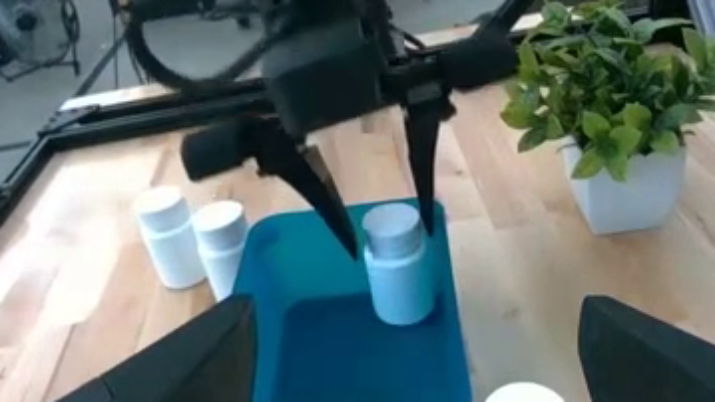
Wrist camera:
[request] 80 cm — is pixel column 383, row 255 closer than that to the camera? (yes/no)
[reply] yes
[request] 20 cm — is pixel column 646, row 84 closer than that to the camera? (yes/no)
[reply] no
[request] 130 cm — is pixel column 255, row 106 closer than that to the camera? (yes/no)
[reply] yes
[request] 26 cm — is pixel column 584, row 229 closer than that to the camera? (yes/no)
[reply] no
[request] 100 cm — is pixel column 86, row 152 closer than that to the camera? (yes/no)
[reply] yes
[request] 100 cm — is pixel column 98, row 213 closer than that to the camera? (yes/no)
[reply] yes
